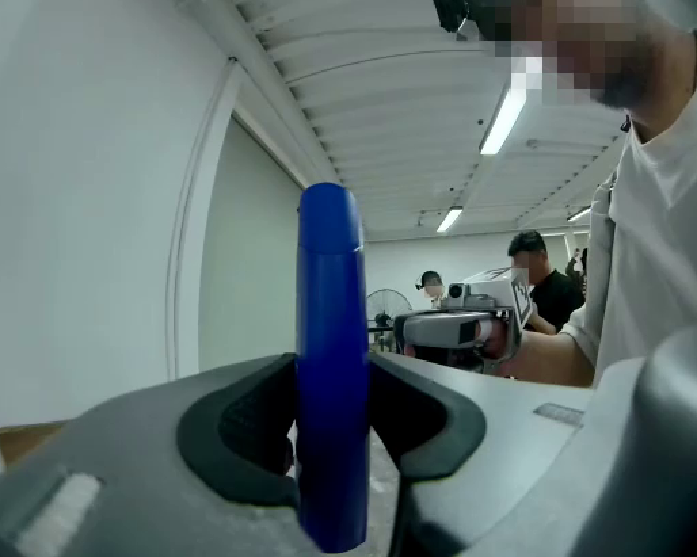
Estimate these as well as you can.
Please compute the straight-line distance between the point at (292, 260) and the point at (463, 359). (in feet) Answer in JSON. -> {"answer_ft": 6}
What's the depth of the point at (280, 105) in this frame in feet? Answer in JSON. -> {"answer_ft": 4}
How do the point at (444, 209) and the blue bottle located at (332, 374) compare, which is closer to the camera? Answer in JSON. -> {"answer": "blue bottle located at (332, 374)"}
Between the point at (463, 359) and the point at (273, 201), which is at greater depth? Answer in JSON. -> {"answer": "point at (273, 201)"}
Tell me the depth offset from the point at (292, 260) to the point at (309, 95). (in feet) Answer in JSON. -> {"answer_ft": -2}
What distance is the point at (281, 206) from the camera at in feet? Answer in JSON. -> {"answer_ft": 6}
